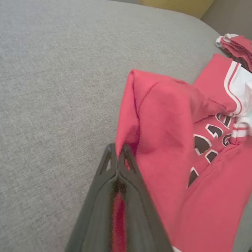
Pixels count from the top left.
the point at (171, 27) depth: 383 mm
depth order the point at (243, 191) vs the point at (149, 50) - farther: the point at (149, 50)
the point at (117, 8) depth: 325 mm
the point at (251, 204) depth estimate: 226 mm
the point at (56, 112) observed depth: 150 mm
